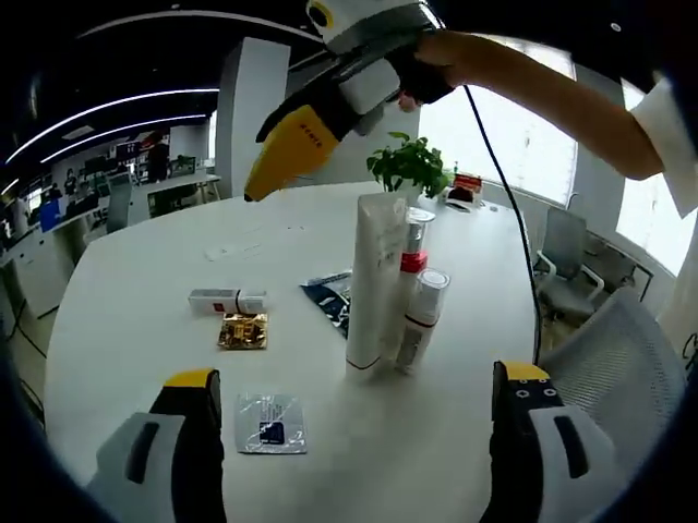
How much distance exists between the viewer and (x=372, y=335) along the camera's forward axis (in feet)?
0.603

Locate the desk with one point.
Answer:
[143,274]

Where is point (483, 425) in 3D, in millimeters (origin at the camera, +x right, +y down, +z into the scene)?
(132, 167, 162)

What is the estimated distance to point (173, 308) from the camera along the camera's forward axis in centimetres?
27.3

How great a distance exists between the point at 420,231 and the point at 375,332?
0.307 ft

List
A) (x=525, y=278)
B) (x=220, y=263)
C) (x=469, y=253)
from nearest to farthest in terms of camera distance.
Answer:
(x=220, y=263) → (x=525, y=278) → (x=469, y=253)

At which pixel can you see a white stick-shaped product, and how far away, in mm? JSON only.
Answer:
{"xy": [225, 301], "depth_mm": 277}

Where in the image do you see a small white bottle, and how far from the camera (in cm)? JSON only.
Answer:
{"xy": [420, 318], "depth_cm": 19.0}

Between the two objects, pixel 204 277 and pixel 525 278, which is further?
pixel 525 278

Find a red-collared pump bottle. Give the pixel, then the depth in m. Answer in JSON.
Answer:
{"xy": [412, 253], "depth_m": 0.197}

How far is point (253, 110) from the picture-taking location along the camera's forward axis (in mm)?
2104

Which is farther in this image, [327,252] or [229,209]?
[229,209]

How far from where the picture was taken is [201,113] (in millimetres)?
3754

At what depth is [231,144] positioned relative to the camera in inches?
82.66

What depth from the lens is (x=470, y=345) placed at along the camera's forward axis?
269mm

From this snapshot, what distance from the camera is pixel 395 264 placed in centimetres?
17.6

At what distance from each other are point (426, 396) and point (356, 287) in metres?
0.150

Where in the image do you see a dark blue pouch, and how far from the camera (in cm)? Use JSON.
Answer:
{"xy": [334, 301], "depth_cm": 33.6}

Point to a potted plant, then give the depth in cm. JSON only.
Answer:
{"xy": [408, 165], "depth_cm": 89.9}

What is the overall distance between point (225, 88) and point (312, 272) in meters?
3.017

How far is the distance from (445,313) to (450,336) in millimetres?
53

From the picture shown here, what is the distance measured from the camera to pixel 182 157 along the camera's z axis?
2.519 meters

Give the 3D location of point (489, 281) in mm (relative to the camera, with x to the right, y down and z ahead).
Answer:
(288, 44, 433)
